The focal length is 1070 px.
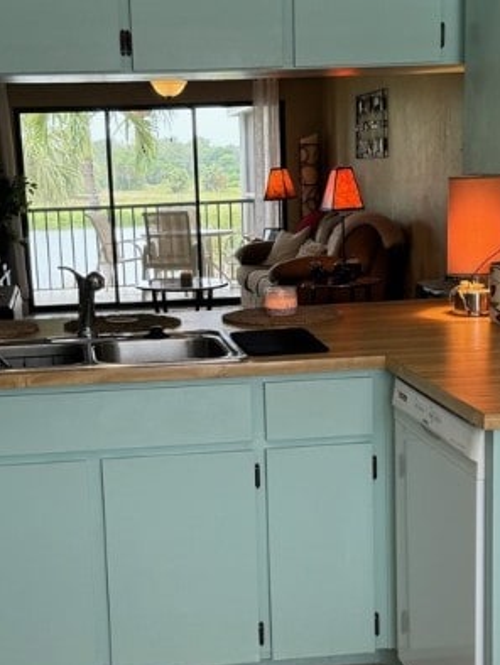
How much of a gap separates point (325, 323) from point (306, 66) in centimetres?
77

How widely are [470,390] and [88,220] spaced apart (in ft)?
19.1

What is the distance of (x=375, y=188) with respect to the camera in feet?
27.0

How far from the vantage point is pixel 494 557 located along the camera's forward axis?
226 centimetres

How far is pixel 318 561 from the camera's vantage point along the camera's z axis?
2.95 metres

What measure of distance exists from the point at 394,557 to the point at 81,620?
34.4 inches

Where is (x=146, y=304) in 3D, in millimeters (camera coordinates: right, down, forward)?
(-680, -180, 7025)

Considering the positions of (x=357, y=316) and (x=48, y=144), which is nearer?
(x=357, y=316)

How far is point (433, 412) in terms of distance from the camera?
2493 mm

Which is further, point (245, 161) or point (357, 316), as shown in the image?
point (245, 161)

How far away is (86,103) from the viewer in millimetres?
6648

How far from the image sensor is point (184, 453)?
285 centimetres

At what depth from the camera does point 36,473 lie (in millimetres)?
2795

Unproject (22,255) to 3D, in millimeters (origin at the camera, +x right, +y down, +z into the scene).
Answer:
(-1697, -572, 8015)

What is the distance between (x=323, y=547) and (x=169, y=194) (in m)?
5.60

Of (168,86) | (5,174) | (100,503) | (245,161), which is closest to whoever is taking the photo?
(100,503)

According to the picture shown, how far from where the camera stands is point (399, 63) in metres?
3.23

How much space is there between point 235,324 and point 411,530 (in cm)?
92

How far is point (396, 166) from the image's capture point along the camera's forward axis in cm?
763

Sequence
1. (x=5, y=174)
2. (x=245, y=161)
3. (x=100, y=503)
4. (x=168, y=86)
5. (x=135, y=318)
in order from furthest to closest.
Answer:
(x=245, y=161) → (x=5, y=174) → (x=168, y=86) → (x=135, y=318) → (x=100, y=503)

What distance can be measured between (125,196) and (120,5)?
4778mm

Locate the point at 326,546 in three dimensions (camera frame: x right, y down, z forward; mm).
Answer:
(212, 590, 2947)
